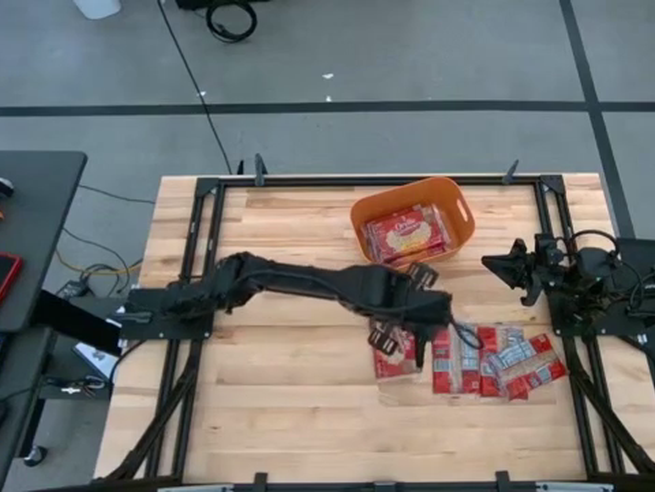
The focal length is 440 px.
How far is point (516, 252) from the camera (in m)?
0.87
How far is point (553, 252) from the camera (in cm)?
79.8
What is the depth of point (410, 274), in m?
0.81
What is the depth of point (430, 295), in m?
0.67
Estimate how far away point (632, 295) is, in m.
0.90
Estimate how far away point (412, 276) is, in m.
0.81
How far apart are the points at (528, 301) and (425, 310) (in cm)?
23.6
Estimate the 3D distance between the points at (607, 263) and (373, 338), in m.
0.45
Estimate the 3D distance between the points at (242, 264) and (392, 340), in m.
0.30
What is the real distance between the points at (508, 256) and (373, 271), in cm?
34.8
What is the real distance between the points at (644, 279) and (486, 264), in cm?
30.6
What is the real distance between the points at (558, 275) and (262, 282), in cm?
55.5
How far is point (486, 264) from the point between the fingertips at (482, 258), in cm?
1.5
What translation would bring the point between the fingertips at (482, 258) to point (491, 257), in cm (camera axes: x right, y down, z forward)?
2.0, -0.3, 0.3
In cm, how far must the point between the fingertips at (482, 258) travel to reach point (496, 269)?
3.4
